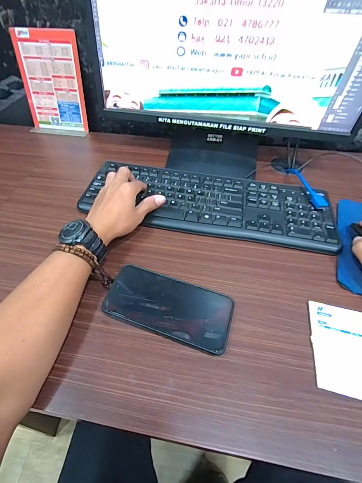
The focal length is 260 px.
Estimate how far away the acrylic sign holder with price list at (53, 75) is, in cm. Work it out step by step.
Opposite edges: (41, 27), (56, 134)
Physical size: about 25.7 cm
Size in pixels = sqrt((56 - 41)^2 + (134 - 27)^2) = 108 px
Depth = focal length * physical size / size in pixels = 260 * 25.7 / 108 = 61.9 cm
